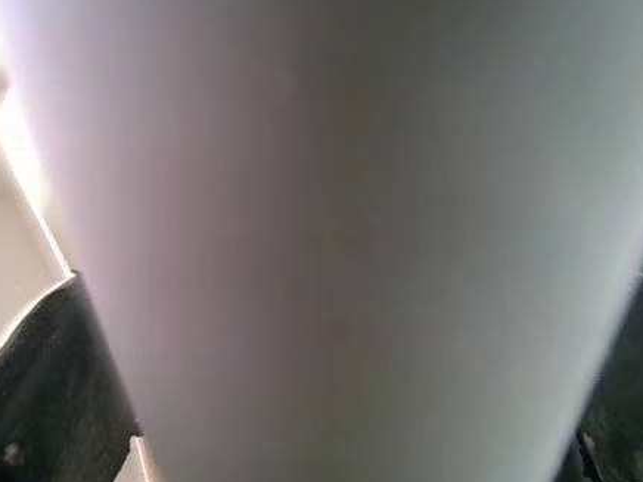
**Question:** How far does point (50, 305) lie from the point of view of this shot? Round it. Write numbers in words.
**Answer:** Three inches.

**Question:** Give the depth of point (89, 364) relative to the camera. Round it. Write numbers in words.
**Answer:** Three inches.

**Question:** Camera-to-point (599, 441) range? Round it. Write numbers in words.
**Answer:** Three inches.

